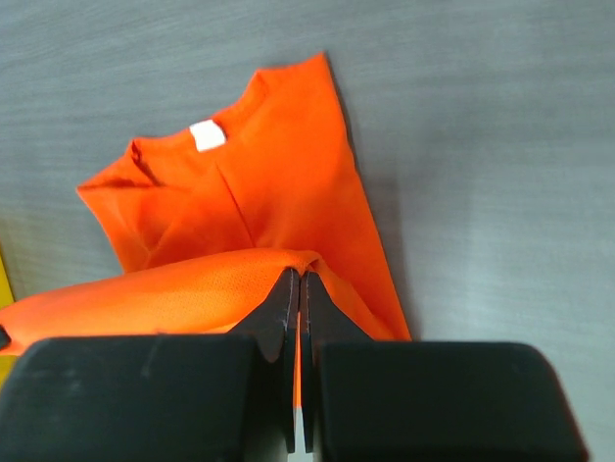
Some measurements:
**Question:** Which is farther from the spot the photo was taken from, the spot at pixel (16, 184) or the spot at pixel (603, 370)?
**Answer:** spot at pixel (16, 184)

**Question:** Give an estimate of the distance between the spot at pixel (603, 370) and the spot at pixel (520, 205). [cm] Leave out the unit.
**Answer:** 9.7

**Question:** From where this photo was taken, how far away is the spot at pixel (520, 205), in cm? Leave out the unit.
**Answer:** 19.6

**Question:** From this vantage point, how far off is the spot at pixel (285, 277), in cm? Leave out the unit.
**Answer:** 12.8

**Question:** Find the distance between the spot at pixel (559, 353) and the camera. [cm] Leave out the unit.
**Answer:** 20.6

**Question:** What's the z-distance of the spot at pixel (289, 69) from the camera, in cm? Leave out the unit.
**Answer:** 22.8

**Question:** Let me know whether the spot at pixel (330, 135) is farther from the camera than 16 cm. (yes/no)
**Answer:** yes

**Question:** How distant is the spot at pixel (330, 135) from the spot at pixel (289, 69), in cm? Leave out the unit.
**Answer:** 4.8

